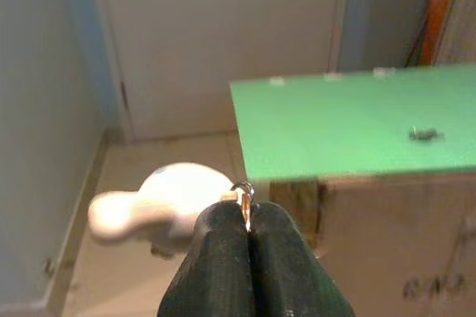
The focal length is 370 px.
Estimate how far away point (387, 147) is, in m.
0.59
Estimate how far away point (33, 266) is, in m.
0.86
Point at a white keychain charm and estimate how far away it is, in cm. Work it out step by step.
Pixel: (157, 202)
Edge pixels: (99, 240), (232, 183)
Size in pixels = √((232 - 99)² + (240 - 183)²) = 145 px
Real size ≈ 4.3 cm
Depth = focal length × real size / size in pixels = 370 × 4.3 / 145 = 11.0 cm
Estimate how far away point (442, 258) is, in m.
0.60
